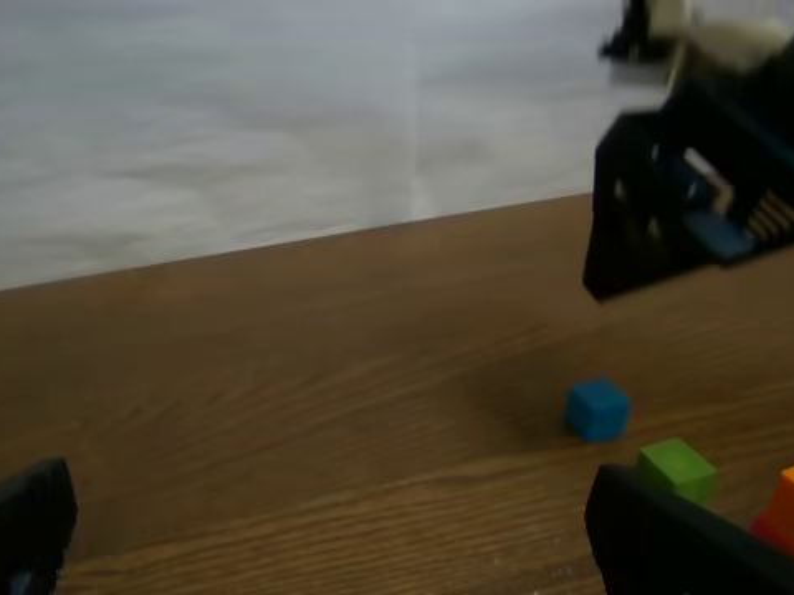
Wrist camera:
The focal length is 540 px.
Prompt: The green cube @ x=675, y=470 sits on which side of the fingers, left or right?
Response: Right.

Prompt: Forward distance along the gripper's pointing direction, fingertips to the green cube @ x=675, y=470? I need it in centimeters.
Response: 15.0 cm.

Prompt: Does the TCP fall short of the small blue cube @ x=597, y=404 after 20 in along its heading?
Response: No.

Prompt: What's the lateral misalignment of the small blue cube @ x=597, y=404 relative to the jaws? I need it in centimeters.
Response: 15.5 cm right.

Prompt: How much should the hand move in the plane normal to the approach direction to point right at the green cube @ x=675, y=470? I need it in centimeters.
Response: 17.5 cm right / 13.0 cm down.

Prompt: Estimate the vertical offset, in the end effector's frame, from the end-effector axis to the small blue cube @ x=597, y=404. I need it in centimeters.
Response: 13.0 cm down.

